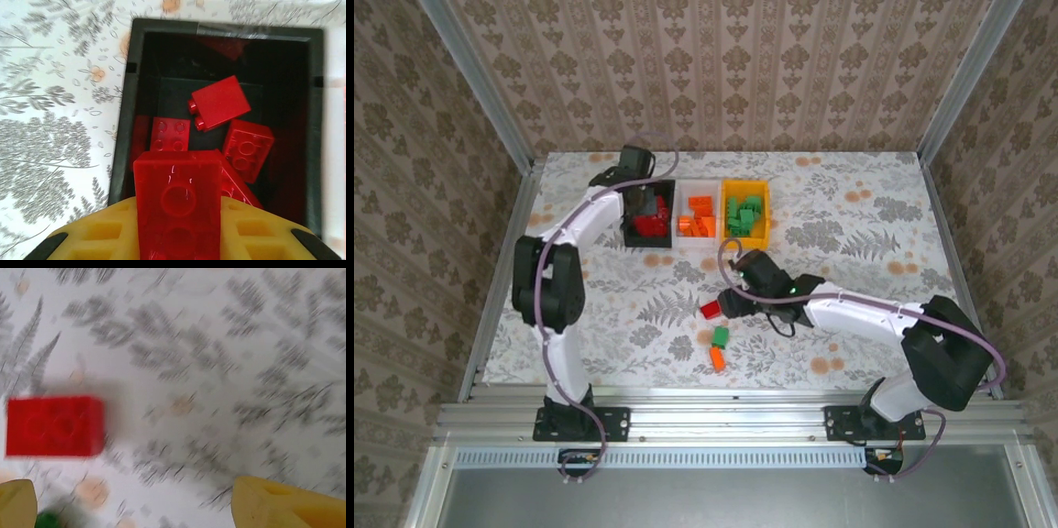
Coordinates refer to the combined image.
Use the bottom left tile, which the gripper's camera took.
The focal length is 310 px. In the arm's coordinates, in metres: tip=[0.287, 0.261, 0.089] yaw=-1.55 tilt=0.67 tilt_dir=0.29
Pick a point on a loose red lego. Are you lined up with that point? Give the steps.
Loose red lego: pixel (55, 427)
Going straight down, the gripper lands at: (161, 469)
Error right in the image ≈ -0.051 m
Error up in the image ≈ 0.023 m
Image right, in the arm's axes = (cos(yaw), sin(yaw)) = (cos(-1.55), sin(-1.55)) = (0.021, -1.000)
Image up, in the arm's axes = (-sin(yaw), cos(yaw)) = (1.000, 0.021)
Move = error right · image right + error up · image up = -0.051 · (0.021, -1.000) + 0.023 · (1.000, 0.021) = (0.022, 0.051) m
Target = tip + move = (0.287, 0.261) + (0.022, 0.051) = (0.309, 0.312) m
Length of the move = √(0.022² + 0.051²) = 0.056 m
Lined up (within 0.02 m)? 0.056 ≥ 0.02, so no
